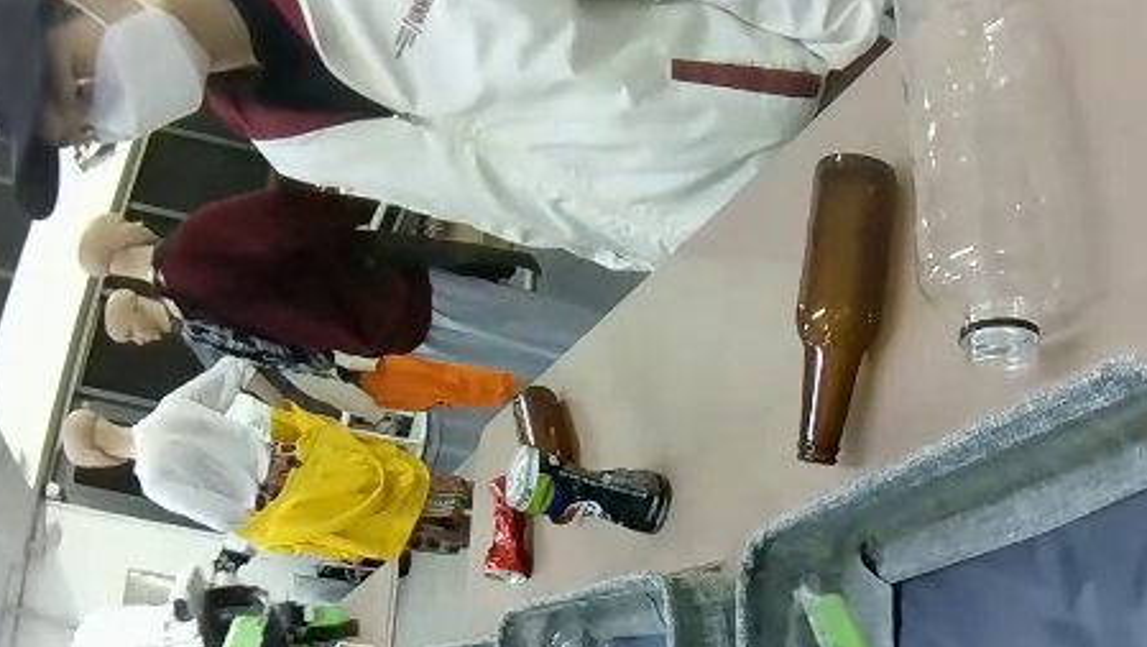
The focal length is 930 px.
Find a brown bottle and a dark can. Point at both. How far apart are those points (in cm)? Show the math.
Brown bottle: pixel (851, 205), depth: about 54.6 cm
Dark can: pixel (550, 487), depth: about 75.3 cm
Offset across the image: about 26.6 cm
Depth offset = 75.3 - 54.6 = 20.7 cm
Total distance = sqrt(offset across the image^2 + depth offset^2) = sqrt(26.6^2 + 20.7^2) = 33.7 cm
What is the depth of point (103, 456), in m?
2.485
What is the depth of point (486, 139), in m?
0.809
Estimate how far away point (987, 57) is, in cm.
43.6
